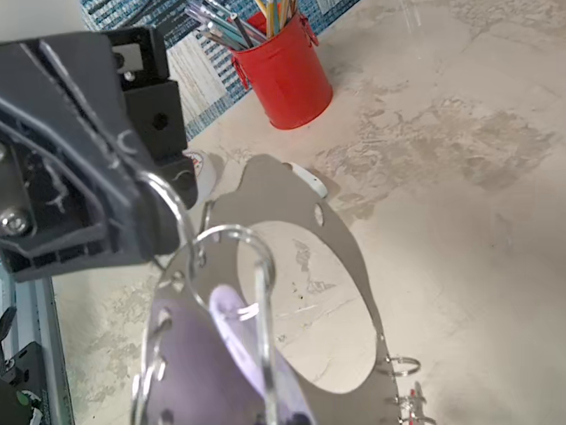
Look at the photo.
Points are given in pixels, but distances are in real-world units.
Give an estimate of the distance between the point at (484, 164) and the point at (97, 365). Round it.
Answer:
It comes to 16 in.
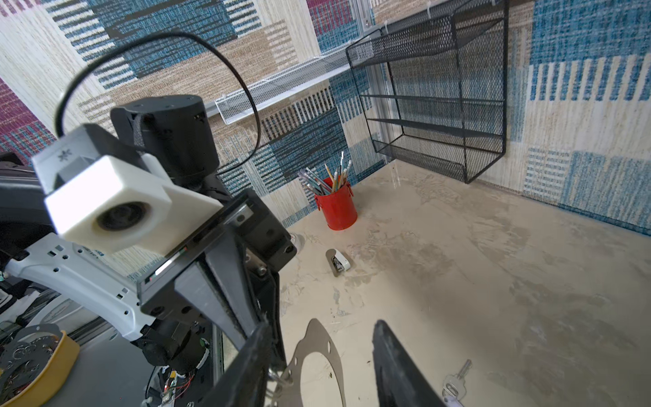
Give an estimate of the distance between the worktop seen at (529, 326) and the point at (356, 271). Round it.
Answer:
It comes to 11 in.
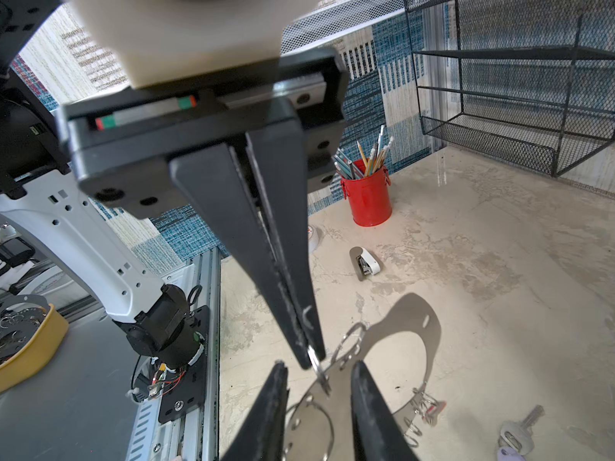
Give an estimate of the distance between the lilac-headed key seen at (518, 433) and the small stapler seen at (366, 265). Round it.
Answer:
It comes to 11 in.
